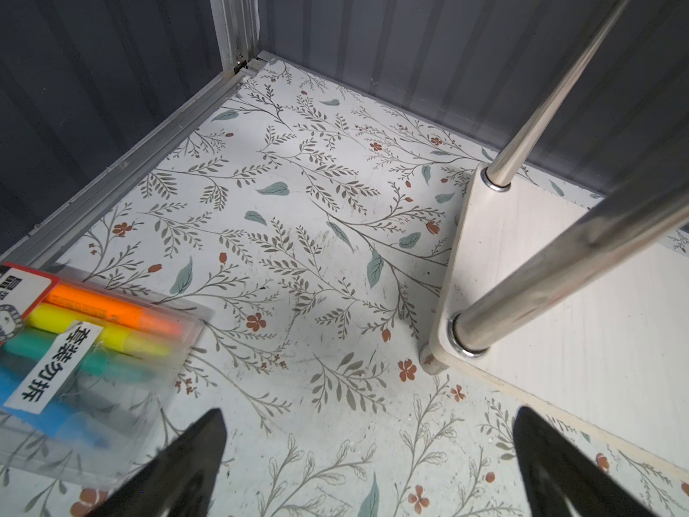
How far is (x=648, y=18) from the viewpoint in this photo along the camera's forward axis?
0.926 feet

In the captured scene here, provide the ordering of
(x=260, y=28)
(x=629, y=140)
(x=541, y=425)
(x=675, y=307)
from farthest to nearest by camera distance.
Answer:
(x=260, y=28)
(x=629, y=140)
(x=675, y=307)
(x=541, y=425)

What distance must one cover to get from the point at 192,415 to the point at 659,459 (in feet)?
0.995

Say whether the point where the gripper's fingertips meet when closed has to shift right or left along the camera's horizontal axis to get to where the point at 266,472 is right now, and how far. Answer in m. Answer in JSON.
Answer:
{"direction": "left", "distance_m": 0.057}

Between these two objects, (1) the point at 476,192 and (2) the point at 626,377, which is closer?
(2) the point at 626,377

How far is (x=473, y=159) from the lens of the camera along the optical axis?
38.8cm

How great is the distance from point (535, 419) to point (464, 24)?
0.425 metres

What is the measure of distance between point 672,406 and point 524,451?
20.2 centimetres

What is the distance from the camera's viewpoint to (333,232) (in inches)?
11.53

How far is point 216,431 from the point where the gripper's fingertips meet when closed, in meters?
0.046

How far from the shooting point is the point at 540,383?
177 millimetres

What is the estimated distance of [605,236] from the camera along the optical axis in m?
0.096

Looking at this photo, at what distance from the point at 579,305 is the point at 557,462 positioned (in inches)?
7.67

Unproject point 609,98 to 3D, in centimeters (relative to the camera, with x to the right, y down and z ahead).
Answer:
(34.1, -19.2, 34.4)

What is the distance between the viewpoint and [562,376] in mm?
181

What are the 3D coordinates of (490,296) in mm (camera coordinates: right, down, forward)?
(81, 20, 155)

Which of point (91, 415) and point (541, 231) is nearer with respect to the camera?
point (91, 415)

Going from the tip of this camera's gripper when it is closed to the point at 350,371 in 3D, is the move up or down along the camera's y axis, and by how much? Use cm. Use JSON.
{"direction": "down", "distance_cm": 3.2}

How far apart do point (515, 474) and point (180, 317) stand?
0.883 ft

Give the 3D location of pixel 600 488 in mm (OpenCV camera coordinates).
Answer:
(56, 47, 58)

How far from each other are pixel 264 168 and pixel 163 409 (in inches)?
8.71

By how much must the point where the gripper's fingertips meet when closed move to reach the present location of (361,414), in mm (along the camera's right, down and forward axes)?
(6, 57, 122)

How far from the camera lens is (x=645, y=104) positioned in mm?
334

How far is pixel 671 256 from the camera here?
0.843 feet

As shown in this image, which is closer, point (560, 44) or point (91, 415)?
point (91, 415)

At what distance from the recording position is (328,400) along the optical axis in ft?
0.715

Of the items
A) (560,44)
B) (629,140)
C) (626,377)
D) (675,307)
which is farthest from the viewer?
(629,140)
